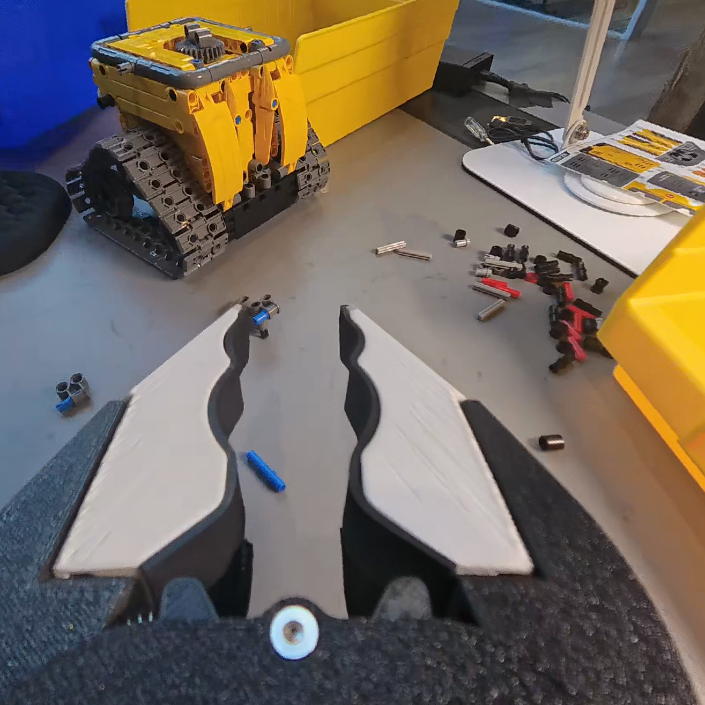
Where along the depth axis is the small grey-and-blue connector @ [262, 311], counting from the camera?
235 mm.
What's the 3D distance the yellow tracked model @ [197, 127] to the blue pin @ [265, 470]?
Somewhere around 185 mm.
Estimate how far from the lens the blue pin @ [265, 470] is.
192 mm.
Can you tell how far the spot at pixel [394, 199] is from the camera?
Its depth is about 369 mm.
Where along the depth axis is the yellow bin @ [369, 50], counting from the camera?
It's 392 mm away.
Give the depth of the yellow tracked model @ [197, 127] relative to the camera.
I'd estimate 226 mm.
